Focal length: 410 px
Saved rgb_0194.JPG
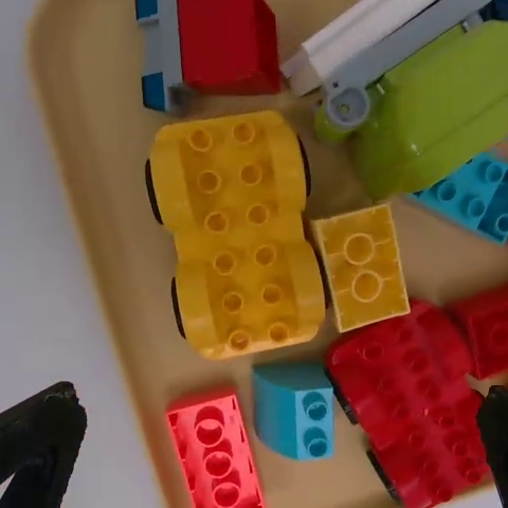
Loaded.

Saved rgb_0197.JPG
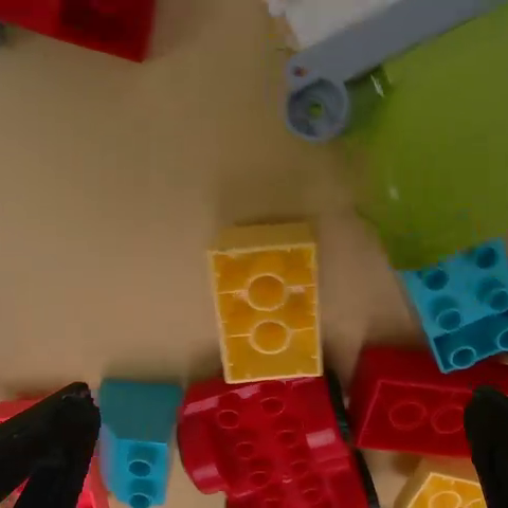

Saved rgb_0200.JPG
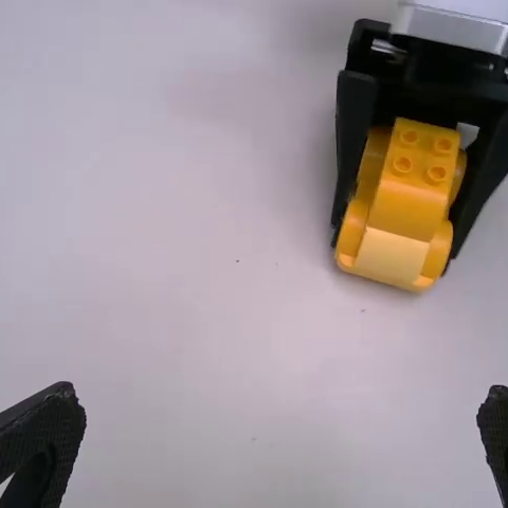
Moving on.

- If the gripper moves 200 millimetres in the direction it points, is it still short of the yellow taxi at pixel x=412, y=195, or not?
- no
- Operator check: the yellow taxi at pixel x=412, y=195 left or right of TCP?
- right
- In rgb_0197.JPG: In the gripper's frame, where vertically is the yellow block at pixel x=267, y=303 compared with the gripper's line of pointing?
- 2 millimetres up
